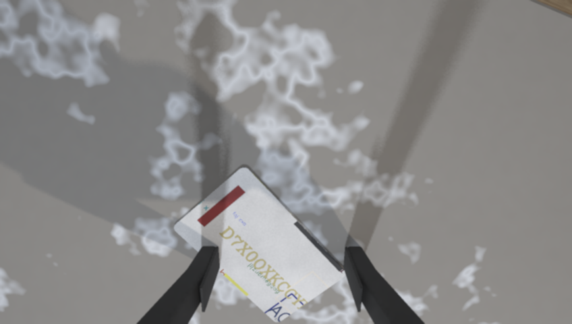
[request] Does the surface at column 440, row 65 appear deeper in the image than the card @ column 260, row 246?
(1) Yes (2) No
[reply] 2
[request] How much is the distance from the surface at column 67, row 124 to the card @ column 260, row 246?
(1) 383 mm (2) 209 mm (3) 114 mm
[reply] 3
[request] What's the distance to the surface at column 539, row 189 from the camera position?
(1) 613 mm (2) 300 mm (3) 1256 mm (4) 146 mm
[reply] 4
